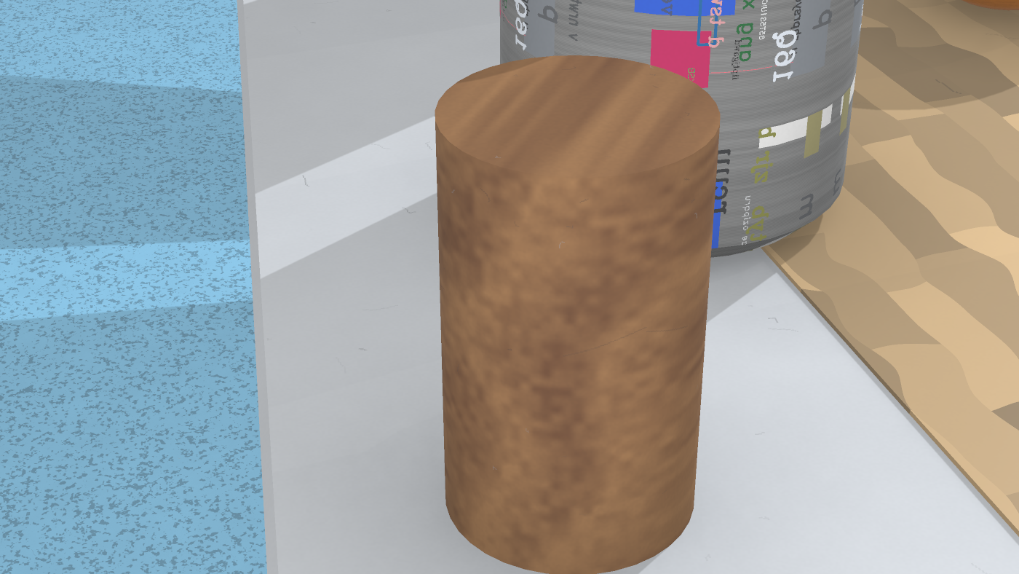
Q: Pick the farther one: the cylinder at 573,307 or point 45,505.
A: Point 45,505 is the more distant one.
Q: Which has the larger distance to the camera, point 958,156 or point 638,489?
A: The farther one is point 958,156.
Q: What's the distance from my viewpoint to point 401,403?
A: The depth is 33.7 cm.
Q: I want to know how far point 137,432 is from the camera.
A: Close to 154.9 cm.
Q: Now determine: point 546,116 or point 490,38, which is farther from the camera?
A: Point 490,38 is farther.
